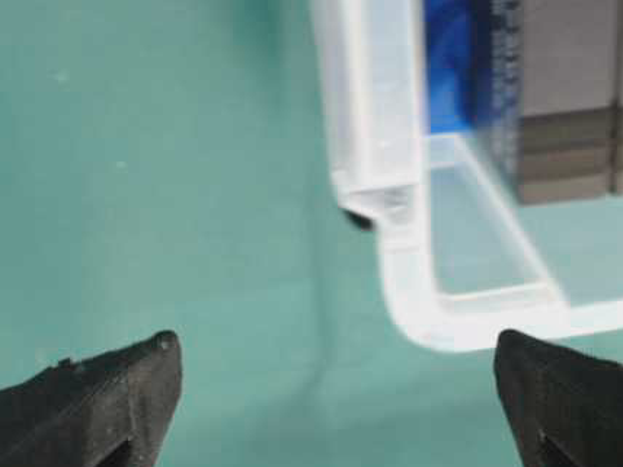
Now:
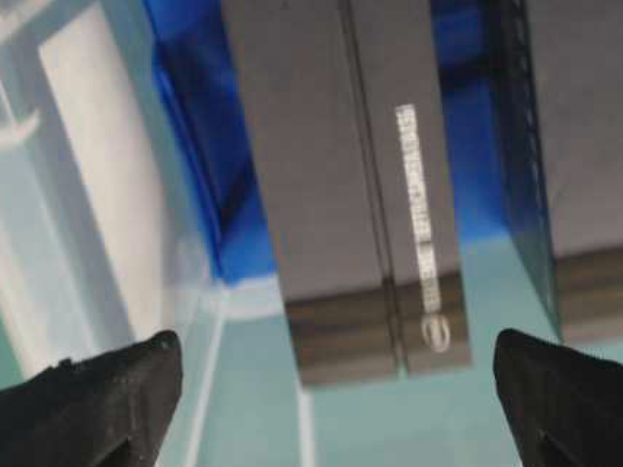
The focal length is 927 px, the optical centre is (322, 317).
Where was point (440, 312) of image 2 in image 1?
out of view
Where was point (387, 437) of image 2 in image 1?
[604, 244]
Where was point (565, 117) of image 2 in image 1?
out of view
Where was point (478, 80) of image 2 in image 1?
out of view
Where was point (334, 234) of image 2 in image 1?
[576, 55]
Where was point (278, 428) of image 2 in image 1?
[496, 239]
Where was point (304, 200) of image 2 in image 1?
[557, 20]
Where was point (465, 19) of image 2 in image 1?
out of view
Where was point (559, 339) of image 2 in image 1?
out of view
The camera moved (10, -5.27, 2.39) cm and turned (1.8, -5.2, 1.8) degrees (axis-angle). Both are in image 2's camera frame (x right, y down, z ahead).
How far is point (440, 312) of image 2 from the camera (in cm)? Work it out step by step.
Match in image 1: out of view, so can't triangulate
Estimated depth ≈ 27.2 cm
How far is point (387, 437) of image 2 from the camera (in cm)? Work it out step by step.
Match in image 1: (604, 244)
Lens distortion: small
With the camera's turn undone = (604, 244) rotated by (-1.8, 5.2, -1.8) degrees = (696, 261)
Disparity in x = 696 - 387 = 309 px
Pixels from centre = 696 - 322 = 374 px
Depth = (focal length * move right - pixels from centre * move ahead) / disparity = (927 * 10 - 374 * 2.39) / 309 = (9270 - 893.86) / 309 = 8376.14 / 309 = 27.1 cm
